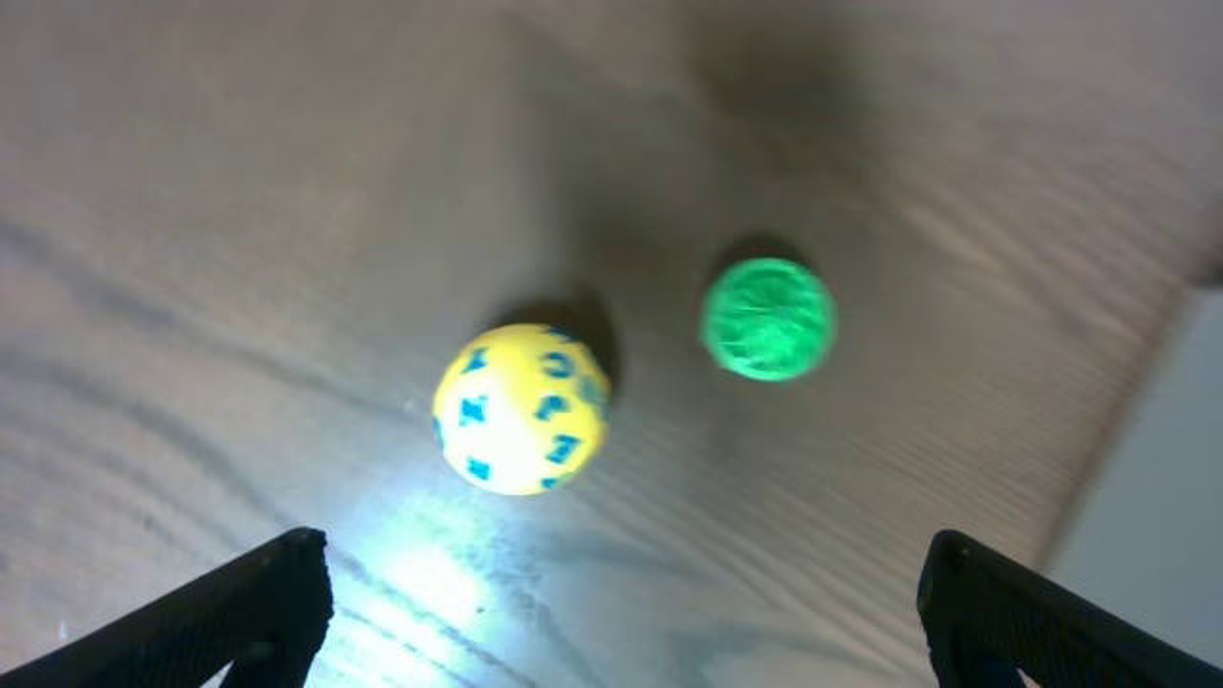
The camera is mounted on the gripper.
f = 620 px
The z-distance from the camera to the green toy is 260 mm.
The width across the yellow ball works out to 63 mm.
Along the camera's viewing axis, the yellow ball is 215 mm out.
